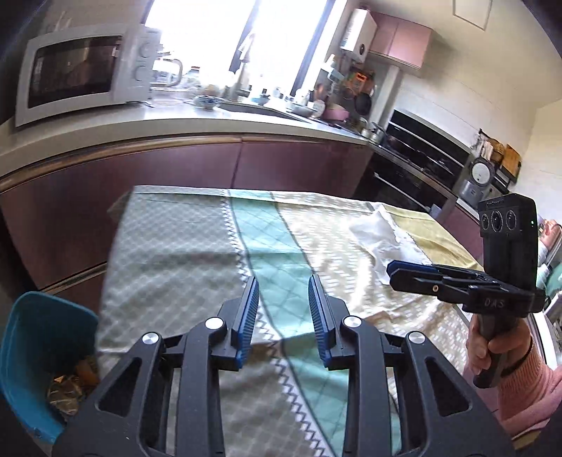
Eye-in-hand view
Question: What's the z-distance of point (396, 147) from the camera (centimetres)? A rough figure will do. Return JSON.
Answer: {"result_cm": 166}

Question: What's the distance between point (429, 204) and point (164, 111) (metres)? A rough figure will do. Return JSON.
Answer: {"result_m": 1.86}

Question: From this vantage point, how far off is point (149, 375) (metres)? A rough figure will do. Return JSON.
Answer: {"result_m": 0.05}

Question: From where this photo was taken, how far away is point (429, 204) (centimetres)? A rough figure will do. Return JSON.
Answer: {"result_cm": 151}

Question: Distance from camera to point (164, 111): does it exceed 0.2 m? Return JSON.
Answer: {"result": true}

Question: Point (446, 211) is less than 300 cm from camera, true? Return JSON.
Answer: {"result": true}

